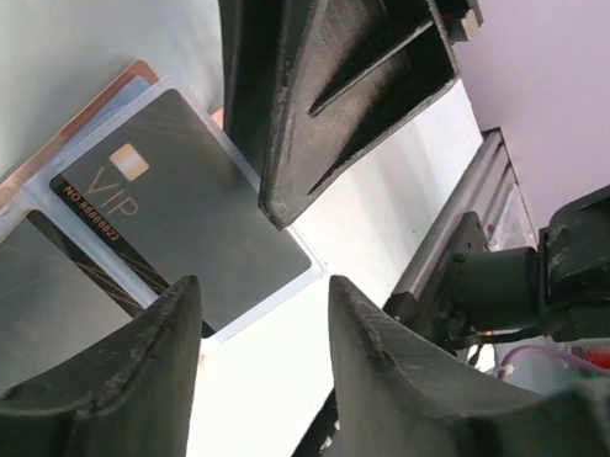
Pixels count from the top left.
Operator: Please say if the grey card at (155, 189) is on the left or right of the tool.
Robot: left
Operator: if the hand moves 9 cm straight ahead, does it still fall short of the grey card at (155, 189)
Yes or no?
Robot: no
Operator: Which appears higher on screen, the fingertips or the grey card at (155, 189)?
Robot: the grey card at (155, 189)
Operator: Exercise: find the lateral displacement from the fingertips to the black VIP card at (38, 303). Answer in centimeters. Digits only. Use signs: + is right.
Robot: -7.0
